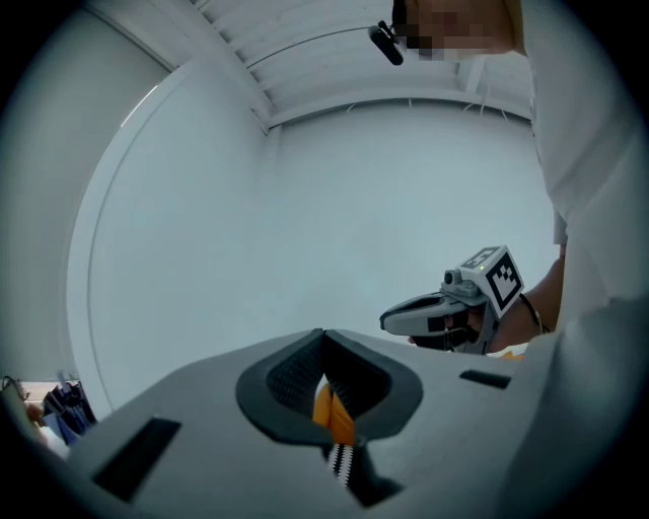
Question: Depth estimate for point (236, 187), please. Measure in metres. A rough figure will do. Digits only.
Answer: 1.03

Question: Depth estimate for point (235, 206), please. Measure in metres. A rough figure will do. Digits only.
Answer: 1.03

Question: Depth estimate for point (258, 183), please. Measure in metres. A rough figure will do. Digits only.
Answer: 1.21

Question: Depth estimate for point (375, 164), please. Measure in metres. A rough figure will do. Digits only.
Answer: 0.98

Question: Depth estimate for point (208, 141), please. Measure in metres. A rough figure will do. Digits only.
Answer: 0.73

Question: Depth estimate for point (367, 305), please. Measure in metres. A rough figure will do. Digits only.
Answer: 0.84

